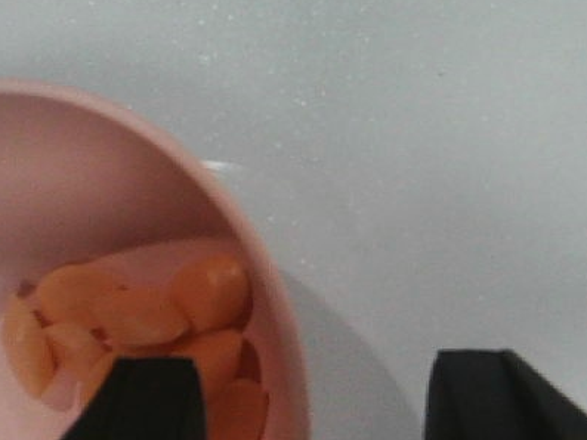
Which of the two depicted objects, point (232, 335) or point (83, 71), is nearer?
point (232, 335)

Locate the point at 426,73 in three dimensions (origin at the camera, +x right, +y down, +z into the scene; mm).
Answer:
(34, -38, 184)

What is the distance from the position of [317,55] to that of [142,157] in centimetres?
6.1

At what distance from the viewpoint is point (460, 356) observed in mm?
104

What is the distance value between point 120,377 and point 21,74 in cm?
13.4

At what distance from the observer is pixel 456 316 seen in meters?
0.176

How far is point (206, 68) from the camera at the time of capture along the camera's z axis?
0.646 feet

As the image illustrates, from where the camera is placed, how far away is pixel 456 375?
99mm

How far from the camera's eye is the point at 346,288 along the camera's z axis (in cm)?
18.3

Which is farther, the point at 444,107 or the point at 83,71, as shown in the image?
the point at 83,71

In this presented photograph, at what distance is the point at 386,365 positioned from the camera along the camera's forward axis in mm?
178

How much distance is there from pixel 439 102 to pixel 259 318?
70 mm

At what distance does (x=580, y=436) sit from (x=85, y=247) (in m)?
0.132

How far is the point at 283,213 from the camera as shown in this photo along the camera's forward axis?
0.189 m

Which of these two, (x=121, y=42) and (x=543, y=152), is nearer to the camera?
(x=543, y=152)

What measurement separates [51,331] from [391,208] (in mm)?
89

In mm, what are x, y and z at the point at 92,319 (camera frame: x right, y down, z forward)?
(-49, 24, 177)

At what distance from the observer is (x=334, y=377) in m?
0.181

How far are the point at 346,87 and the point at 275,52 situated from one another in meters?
0.022

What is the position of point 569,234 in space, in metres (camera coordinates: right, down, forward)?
(0.066, 0.003, 0.173)

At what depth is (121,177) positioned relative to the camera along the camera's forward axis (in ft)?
0.529
